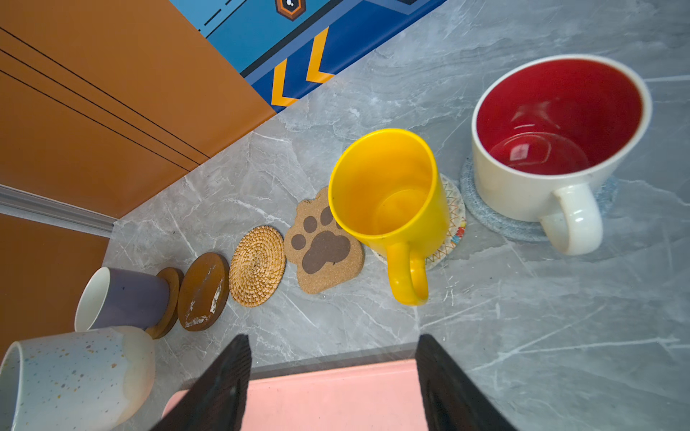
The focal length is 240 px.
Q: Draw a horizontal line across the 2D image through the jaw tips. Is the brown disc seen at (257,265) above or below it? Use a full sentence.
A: In the 2D image, the brown disc seen at (257,265) is above the jaw tips.
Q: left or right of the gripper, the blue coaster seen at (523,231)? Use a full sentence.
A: Relative to my fingers, the blue coaster seen at (523,231) is on my right.
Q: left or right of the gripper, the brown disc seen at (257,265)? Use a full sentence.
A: Relative to my fingers, the brown disc seen at (257,265) is on my left.
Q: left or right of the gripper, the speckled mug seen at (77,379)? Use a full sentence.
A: Relative to my fingers, the speckled mug seen at (77,379) is on my left.
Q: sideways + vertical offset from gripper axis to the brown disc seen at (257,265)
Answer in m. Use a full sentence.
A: The sideways and vertical offset from the gripper's axis to the brown disc seen at (257,265) is 0.108 metres to the left and 0.134 metres down.
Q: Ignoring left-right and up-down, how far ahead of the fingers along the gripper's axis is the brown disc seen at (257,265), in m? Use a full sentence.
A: To be level with the brown disc seen at (257,265), the gripper must still advance 0.211 metres.
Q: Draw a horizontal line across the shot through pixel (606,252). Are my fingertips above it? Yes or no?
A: No.
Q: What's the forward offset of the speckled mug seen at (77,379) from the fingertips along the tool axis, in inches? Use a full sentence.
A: The forward offset of the speckled mug seen at (77,379) from the gripper's fingertips along the gripper's pointing direction is 2.4 inches.
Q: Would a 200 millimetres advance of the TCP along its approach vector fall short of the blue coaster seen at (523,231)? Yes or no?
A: no
